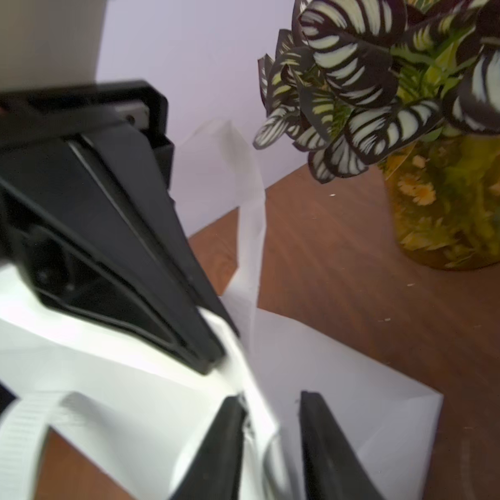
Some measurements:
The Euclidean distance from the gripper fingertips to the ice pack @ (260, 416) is 19 millimetres.
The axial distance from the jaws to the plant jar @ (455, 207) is 211 millimetres.
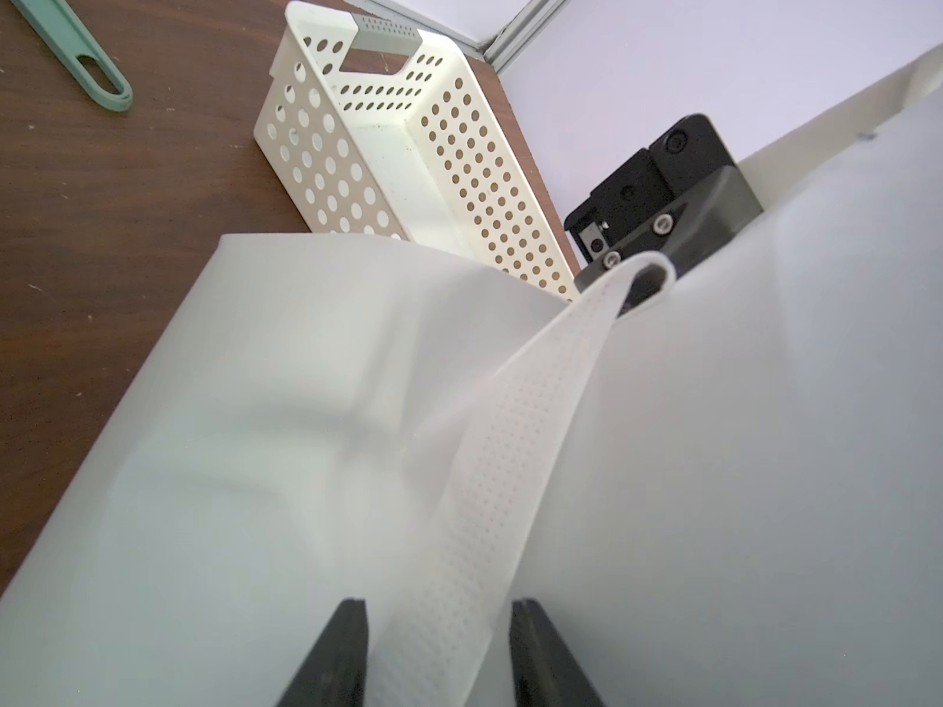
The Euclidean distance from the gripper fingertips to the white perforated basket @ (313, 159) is 266 millimetres.
